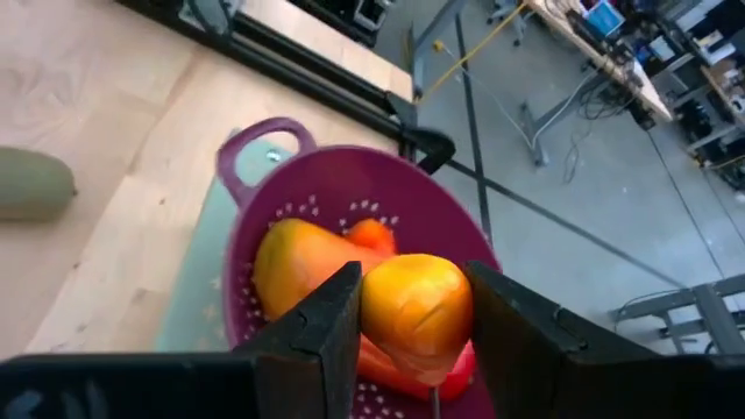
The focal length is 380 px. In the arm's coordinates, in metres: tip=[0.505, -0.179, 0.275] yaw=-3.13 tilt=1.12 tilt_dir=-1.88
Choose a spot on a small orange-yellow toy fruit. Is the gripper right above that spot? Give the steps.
Small orange-yellow toy fruit: pixel (417, 305)
Going straight down, the gripper lands at: (411, 274)
Error right in the picture ≈ -0.008 m
Error up in the picture ≈ -0.016 m
Picture right, in the arm's axes = (cos(yaw), sin(yaw)) = (cos(-3.13), sin(-3.13)) = (-1.000, -0.012)
Picture up, in the arm's axes = (-sin(yaw), cos(yaw)) = (0.012, -1.000)
Move = error right × picture right + error up × picture up = -0.008 × (-1.000, -0.012) + (-0.016) × (0.012, -1.000) = (0.008, 0.016) m
Target = tip + move = (0.505, -0.179) + (0.008, 0.016) = (0.513, -0.163) m
Length of the move = √(0.008² + 0.016²) = 0.018 m
Lined up (within 0.02 m)? 0.018 < 0.02, so yes
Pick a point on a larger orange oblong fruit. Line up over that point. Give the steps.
Larger orange oblong fruit: pixel (291, 268)
Going straight down, the gripper lands at: (411, 274)
Error right in the picture ≈ -0.015 m
Error up in the picture ≈ 0.028 m
Picture right, in the arm's axes = (cos(yaw), sin(yaw)) = (cos(-3.13), sin(-3.13)) = (-1.000, -0.012)
Picture up, in the arm's axes = (-sin(yaw), cos(yaw)) = (0.012, -1.000)
Move = error right × picture right + error up × picture up = -0.015 × (-1.000, -0.012) + 0.028 × (0.012, -1.000) = (0.015, -0.028) m
Target = tip + move = (0.505, -0.179) + (0.015, -0.028) = (0.520, -0.207) m
Length of the move = √(0.015² + (-0.028)²) = 0.032 m
Lined up already (within 0.02 m)? 0.032 ≥ 0.02, so no
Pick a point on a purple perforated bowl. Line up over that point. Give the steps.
Purple perforated bowl: pixel (460, 251)
Going straight down, the gripper lands at: (411, 274)
Error right in the picture ≈ 0.084 m
Error up in the picture ≈ 0.066 m
Picture right, in the arm's axes = (cos(yaw), sin(yaw)) = (cos(-3.13), sin(-3.13)) = (-1.000, -0.012)
Picture up, in the arm's axes = (-sin(yaw), cos(yaw)) = (0.012, -1.000)
Move = error right × picture right + error up × picture up = 0.084 × (-1.000, -0.012) + 0.066 × (0.012, -1.000) = (-0.083, -0.067) m
Target = tip + move = (0.505, -0.179) + (-0.083, -0.067) = (0.422, -0.246) m
Length of the move = √((-0.083)² + (-0.067)²) = 0.107 m
Lined up already (within 0.02 m)? 0.107 ≥ 0.02, so no
